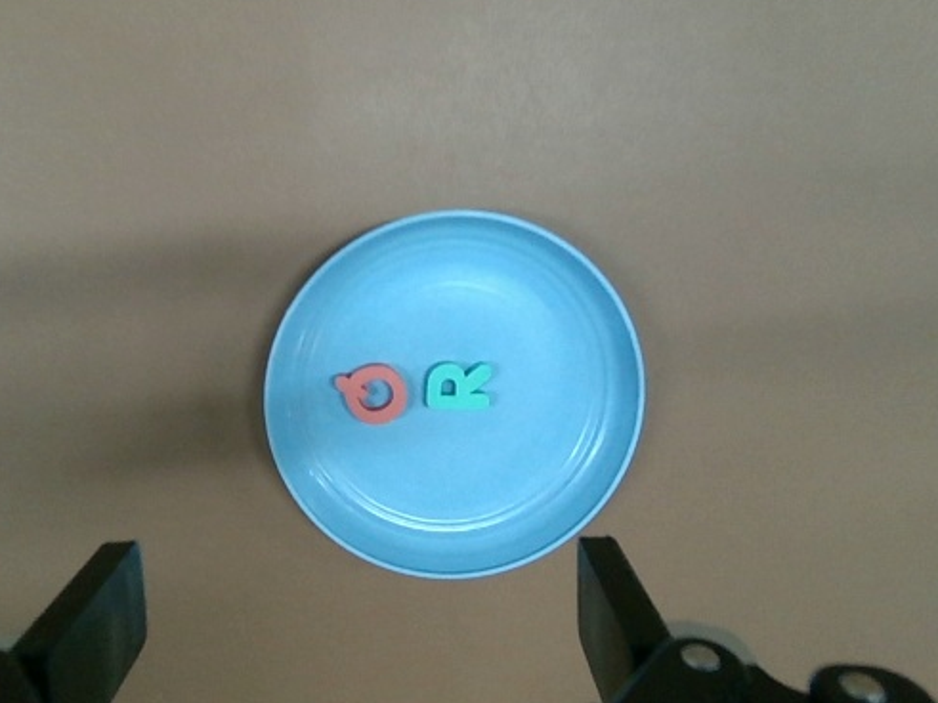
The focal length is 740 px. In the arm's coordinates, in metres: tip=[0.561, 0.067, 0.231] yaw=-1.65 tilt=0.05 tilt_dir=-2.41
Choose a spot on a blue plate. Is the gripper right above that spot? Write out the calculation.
Blue plate: at (455, 390)
Where the gripper would land: (371, 330)
Gap right in the image ≈ 0.044 m
Gap up in the image ≈ -0.033 m
Image right, in the arm's axes = (cos(yaw), sin(yaw)) = (cos(-1.65), sin(-1.65)) = (-0.079, -0.997)
Image up, in the arm's axes = (-sin(yaw), cos(yaw)) = (0.997, -0.079)
Move = gap right · image right + gap up · image up = 0.044 · (-0.079, -0.997) + (-0.033) · (0.997, -0.079) = (-0.036, -0.041) m
Goal = tip + move = (0.561, 0.067) + (-0.036, -0.041) = (0.525, 0.026) m
Distance to move = √((-0.036)² + (-0.041)²) = 0.055 m
Lined up (within 0.02 m)? 0.055 ≥ 0.02, so no
